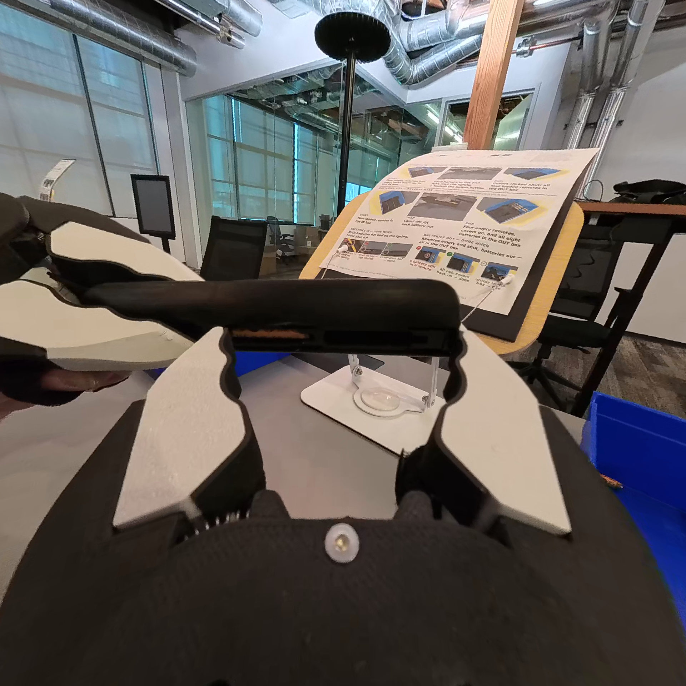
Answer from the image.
the spot at pixel 663,374 rearward offset from the spot at pixel 140,480 ... 8 feet
the spot at pixel 183,175 rearward offset from the spot at pixel 1,284 ... 14 feet
the spot at pixel 114,7 rearward offset from the spot at pixel 571,154 ... 9 feet
camera depth of the spot at pixel 21,92 ... 11 feet
